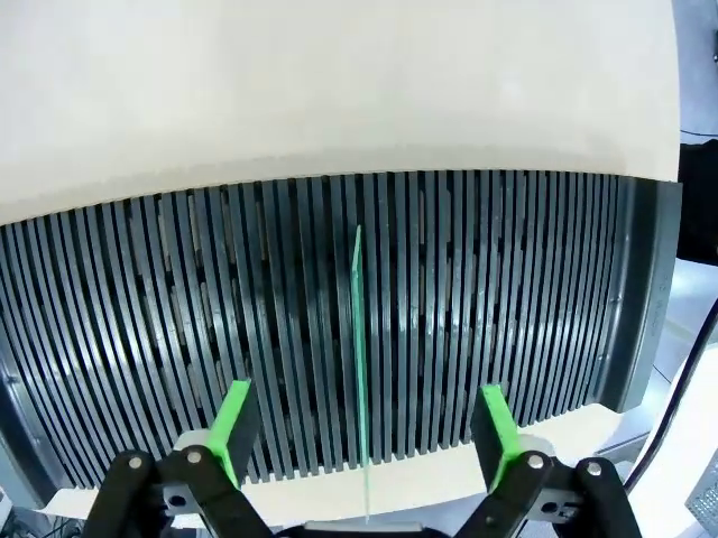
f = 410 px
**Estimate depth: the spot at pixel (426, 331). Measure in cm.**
About 21.9 cm

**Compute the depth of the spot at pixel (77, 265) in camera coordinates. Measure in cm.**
About 16.8 cm

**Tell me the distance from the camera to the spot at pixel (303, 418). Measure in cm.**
About 22.0 cm

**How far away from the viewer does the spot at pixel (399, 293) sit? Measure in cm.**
About 20.9 cm

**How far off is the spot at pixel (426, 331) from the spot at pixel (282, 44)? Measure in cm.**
About 17.3 cm

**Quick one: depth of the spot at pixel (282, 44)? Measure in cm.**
About 17.9 cm

